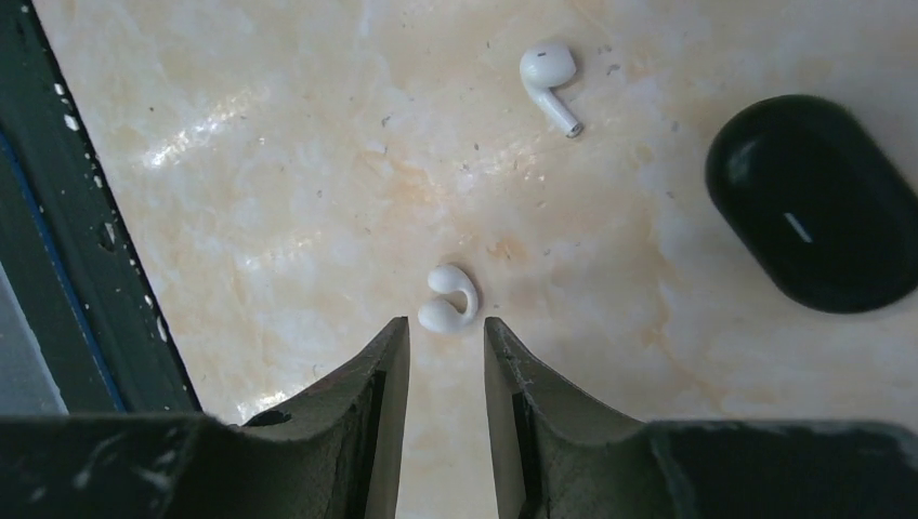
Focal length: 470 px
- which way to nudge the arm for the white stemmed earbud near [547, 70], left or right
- To reach the white stemmed earbud near [547, 70], the hand has to go right.
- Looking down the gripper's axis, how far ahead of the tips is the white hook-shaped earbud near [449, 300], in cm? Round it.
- The white hook-shaped earbud near [449, 300] lies ahead of the gripper tips, along the gripper axis, by 3 cm.
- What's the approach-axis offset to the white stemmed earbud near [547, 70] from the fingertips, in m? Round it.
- Looking down the gripper's axis, the fingertips are behind the white stemmed earbud near [547, 70] by 0.07 m.
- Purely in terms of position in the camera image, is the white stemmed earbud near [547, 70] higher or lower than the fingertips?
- The white stemmed earbud near [547, 70] is higher in the camera image.
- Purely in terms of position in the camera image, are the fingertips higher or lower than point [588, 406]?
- The fingertips are higher in the camera image.
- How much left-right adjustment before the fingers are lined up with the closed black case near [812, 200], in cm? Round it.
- The TCP must translate sideways to align with the closed black case near [812, 200], by 10 cm right.
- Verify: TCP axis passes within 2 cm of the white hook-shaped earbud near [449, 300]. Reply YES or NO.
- NO
